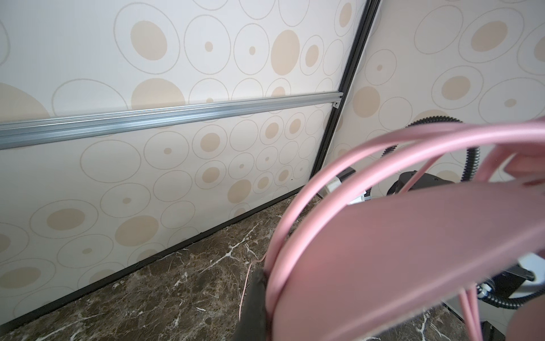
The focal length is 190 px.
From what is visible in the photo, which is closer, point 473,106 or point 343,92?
point 473,106

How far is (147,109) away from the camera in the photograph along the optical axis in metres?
0.39

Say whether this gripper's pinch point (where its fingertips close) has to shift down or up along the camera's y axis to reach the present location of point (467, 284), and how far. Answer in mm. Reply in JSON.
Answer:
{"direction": "up", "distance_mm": 25}

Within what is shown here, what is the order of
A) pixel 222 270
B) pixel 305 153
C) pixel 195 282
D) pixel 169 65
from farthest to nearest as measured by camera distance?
1. pixel 305 153
2. pixel 222 270
3. pixel 195 282
4. pixel 169 65

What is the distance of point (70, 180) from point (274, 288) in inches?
20.54

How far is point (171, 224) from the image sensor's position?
61.2 cm

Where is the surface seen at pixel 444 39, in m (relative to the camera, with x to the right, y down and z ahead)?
(0.478, -0.335, 0.519)

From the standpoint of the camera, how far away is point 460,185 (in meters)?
0.07

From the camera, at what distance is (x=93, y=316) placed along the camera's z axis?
46.2 cm

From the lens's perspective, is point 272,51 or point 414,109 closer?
point 272,51

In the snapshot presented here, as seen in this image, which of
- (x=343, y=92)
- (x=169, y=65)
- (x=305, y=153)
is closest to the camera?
(x=169, y=65)

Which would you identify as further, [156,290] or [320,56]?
[320,56]

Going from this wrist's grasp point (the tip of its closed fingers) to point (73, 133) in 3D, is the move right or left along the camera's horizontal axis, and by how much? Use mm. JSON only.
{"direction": "left", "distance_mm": 340}

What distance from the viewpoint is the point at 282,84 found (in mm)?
589

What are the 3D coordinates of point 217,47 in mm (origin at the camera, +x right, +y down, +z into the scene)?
(-118, -257, 425)

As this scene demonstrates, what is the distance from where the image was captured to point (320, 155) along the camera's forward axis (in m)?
0.92

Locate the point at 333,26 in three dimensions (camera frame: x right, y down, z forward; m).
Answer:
(0.198, -0.417, 0.591)

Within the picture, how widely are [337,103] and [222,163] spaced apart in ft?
1.70

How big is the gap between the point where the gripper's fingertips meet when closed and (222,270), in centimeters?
57.1

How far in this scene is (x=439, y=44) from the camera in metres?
0.53

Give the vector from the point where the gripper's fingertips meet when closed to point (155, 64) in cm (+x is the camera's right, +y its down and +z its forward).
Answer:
(-22.5, -24.6, 28.2)

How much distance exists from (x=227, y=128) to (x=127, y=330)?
0.53 metres

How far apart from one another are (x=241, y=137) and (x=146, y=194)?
0.30m

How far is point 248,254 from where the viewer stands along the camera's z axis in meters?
0.65

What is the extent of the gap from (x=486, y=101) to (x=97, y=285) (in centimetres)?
112.9

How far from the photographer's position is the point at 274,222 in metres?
0.76

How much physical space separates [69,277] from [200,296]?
0.33 m
